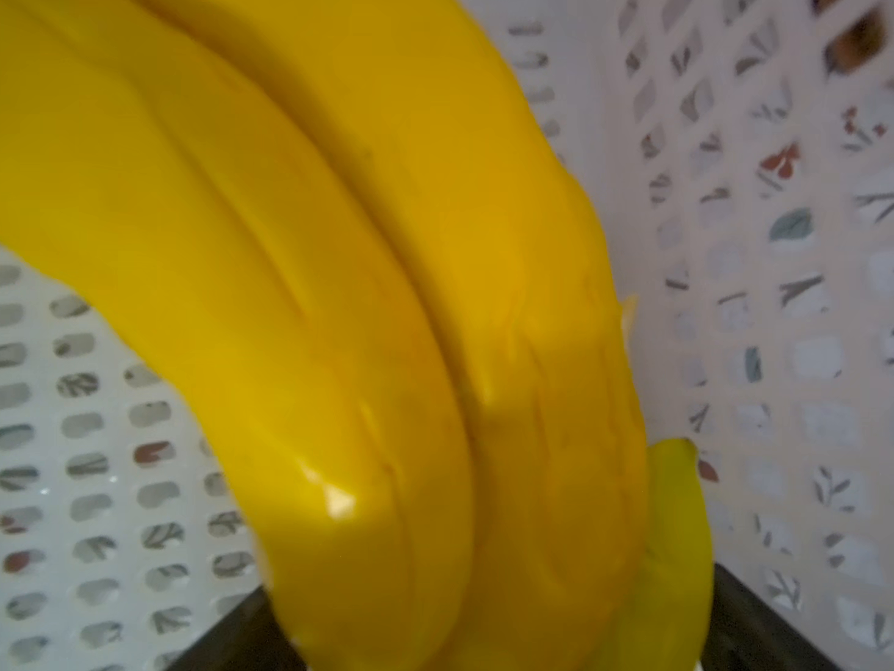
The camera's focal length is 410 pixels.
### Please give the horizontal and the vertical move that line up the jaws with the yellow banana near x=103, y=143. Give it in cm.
Left by 5.2 cm / up by 8.7 cm

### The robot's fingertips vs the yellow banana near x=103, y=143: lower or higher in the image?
Lower

